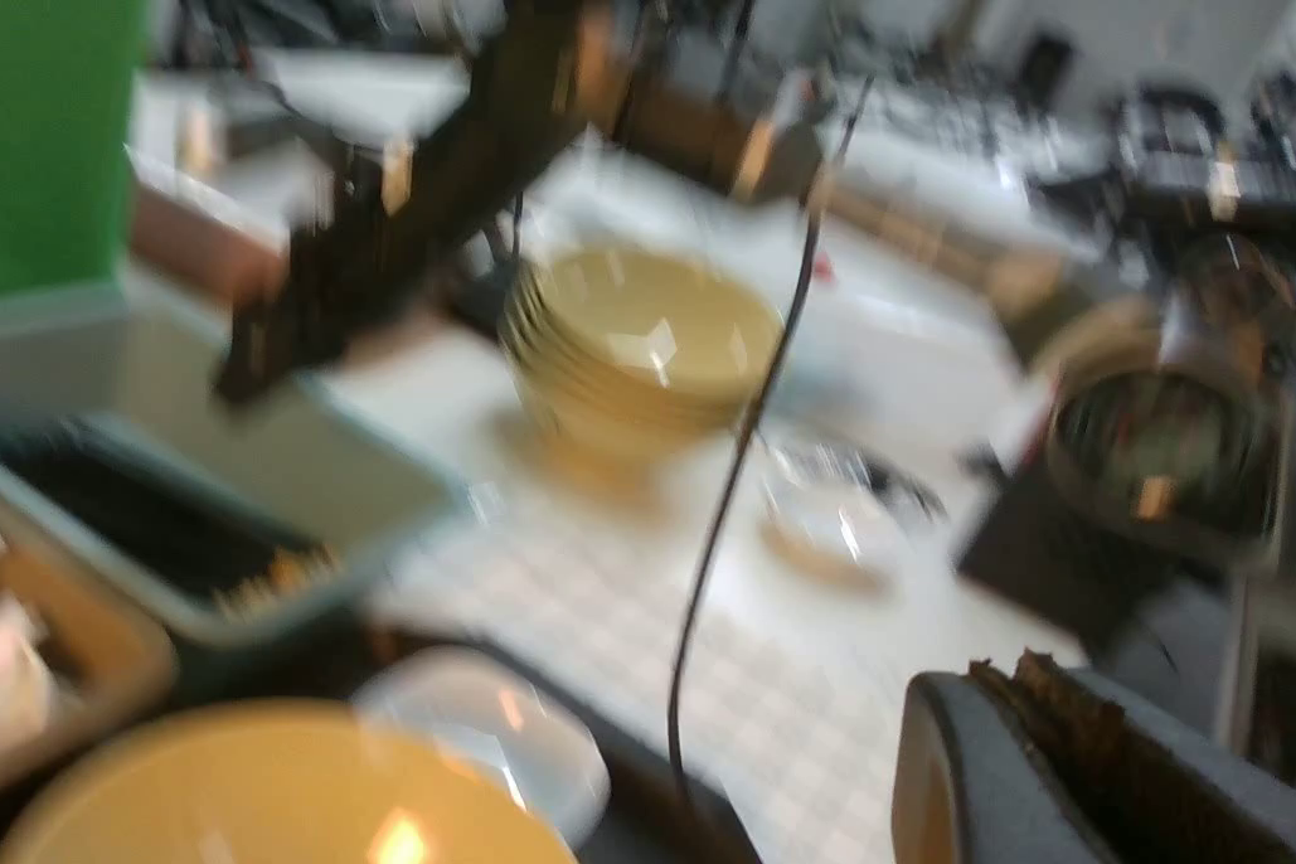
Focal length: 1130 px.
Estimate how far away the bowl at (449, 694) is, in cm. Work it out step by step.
True size ≈ 14.2 cm
Opposite edges: (392, 668), (607, 800)
Apparent size = √((607 − 392)² + (800 − 668)²) = 252 px
Distance = focal length × true size ÷ apparent size = 1130 × 14.2 ÷ 252 = 63.7 cm
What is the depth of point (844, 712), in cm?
77.2
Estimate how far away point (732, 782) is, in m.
0.674
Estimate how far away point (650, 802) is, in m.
0.614
